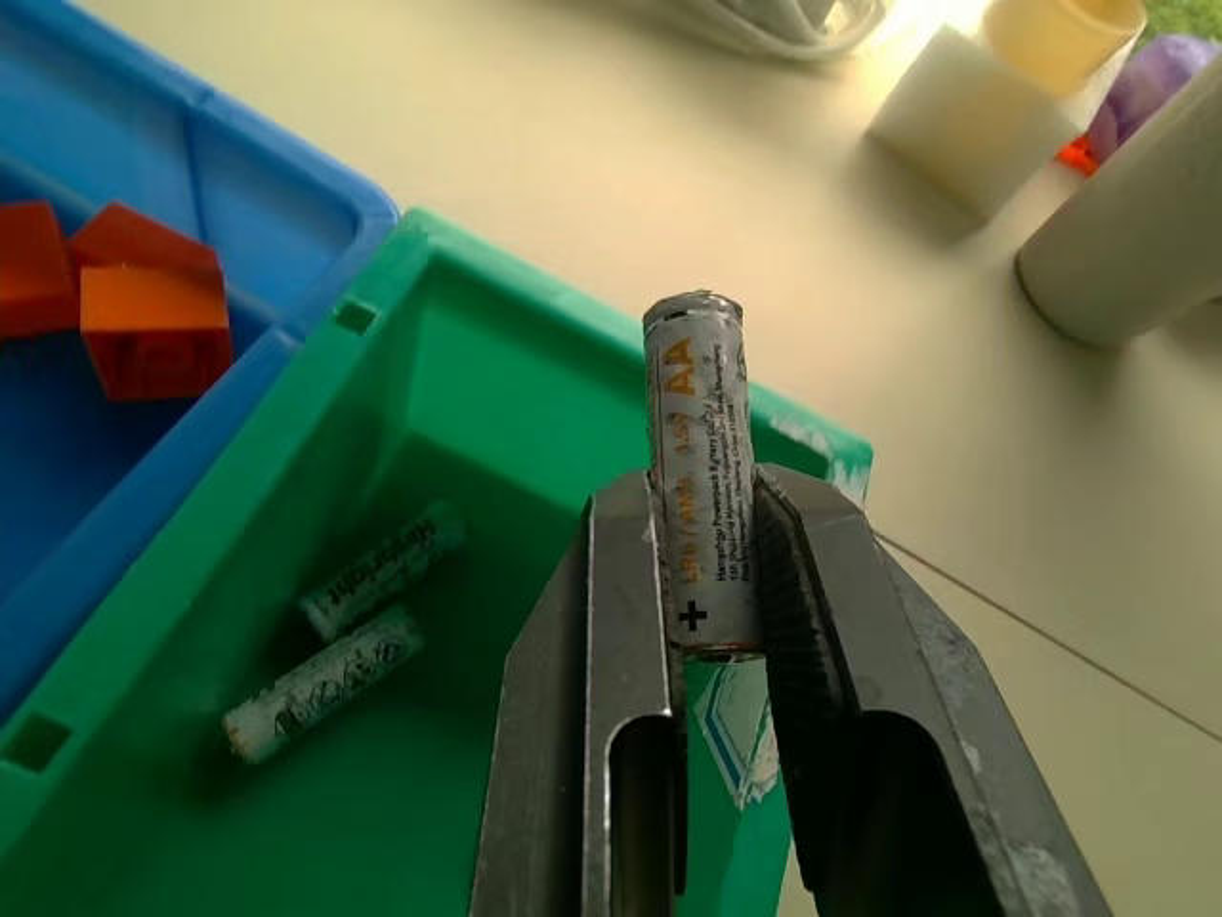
If the robot picked up the blue bin at x=104, y=123, would it need to carry it left or right to reach the silvery battery?
Answer: Right
The silvery battery remains still. In the picture, must the blue bin at x=104, y=123 travel down or up to get to it?
Answer: Down
Does the silvery battery come in wider than 0.03 metres? True or false?
Answer: False
